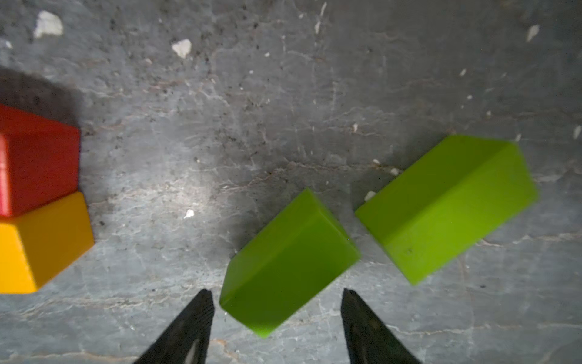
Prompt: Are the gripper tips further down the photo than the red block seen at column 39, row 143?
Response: yes

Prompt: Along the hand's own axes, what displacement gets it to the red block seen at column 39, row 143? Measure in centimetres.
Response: left by 9.3 cm / up by 6.6 cm / forward by 1.2 cm

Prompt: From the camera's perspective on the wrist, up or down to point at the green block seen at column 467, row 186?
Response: up

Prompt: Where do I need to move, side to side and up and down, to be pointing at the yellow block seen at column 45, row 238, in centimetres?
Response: left by 9.9 cm / up by 3.1 cm

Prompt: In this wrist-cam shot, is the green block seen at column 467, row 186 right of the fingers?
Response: yes

